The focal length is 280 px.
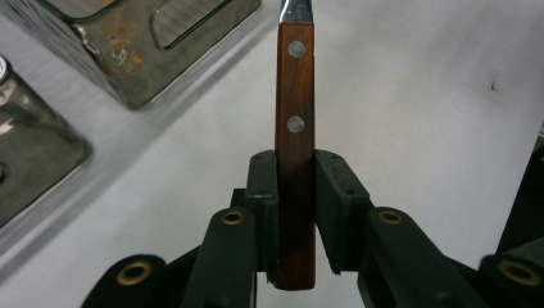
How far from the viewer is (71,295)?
0.146m

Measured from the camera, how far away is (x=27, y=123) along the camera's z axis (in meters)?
0.128

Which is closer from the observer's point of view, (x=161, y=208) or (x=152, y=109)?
(x=161, y=208)

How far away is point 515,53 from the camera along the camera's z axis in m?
0.252

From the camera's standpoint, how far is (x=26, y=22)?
0.185 metres

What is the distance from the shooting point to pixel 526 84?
0.781 feet

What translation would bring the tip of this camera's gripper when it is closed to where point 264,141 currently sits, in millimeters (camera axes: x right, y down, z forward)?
(-14, -16, 80)

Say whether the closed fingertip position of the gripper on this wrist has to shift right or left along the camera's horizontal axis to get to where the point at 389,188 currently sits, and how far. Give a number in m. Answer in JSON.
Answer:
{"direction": "right", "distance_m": 0.070}

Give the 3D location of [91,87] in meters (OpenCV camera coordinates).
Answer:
(-0.129, -0.048, 0.198)

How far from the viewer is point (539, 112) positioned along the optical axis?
0.744 ft

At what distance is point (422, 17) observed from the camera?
0.855ft

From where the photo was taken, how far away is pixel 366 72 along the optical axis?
22.7 centimetres

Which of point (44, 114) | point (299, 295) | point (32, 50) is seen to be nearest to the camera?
point (44, 114)

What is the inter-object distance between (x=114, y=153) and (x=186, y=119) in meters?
0.051

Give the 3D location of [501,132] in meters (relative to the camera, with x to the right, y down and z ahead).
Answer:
(0.179, -0.017, 0.215)

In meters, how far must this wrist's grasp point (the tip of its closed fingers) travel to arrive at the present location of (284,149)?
0.025

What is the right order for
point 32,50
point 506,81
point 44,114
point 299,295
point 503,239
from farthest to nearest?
point 506,81, point 32,50, point 503,239, point 299,295, point 44,114

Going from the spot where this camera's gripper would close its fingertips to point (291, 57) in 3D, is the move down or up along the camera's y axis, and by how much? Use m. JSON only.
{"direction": "up", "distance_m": 0.038}

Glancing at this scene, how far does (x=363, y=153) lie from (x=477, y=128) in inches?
3.88

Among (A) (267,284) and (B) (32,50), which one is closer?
(A) (267,284)

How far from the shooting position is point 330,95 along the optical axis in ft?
0.704

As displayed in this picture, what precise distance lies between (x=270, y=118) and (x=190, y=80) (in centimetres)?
6.7

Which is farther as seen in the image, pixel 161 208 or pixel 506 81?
pixel 506 81

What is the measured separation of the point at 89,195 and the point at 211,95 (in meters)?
0.102

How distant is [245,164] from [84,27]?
0.112m

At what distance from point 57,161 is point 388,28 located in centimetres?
27.2

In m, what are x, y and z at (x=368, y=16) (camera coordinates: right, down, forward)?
(0.089, -0.127, 0.254)
